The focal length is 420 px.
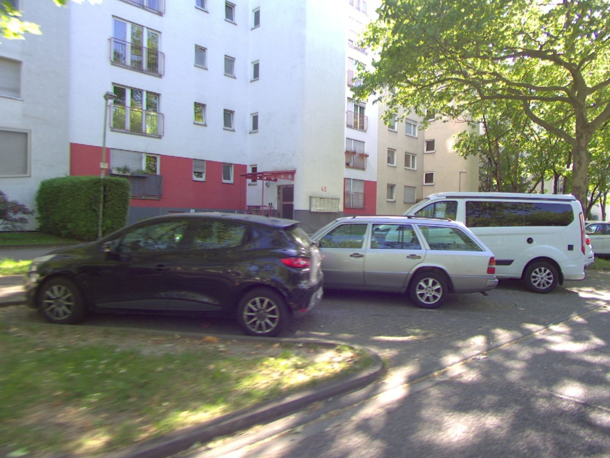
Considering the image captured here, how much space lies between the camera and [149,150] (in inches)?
771

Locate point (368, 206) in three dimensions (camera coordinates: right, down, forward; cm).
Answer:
(479, -166, 3120)

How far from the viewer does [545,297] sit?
8.03m

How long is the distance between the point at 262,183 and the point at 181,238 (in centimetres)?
1738

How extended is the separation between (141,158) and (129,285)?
64.8ft

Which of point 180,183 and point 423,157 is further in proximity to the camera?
point 423,157

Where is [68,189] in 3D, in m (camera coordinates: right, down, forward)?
(-7.31, -1.18, 13.36)

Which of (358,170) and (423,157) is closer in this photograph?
(358,170)

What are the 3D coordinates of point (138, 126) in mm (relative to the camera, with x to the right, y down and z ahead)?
(-7459, -4411, 19085)

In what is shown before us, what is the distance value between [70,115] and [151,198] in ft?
14.9

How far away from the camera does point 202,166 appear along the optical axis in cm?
2150

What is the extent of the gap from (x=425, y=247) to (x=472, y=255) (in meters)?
0.77

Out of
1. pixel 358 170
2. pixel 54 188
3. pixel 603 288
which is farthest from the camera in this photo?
pixel 358 170

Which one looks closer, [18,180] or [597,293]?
[597,293]

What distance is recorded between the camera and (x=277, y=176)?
19.9 meters

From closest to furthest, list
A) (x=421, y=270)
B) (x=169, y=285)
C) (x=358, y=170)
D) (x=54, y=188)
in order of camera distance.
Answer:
(x=169, y=285), (x=421, y=270), (x=54, y=188), (x=358, y=170)

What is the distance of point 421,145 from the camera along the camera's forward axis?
36.3m

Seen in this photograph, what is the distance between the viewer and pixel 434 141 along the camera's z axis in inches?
1520

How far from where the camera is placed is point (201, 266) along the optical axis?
513 centimetres

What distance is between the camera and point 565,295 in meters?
8.40

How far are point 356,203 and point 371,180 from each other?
2.43 m

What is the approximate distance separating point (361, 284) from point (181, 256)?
125 inches

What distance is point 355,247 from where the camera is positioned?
7.17 meters
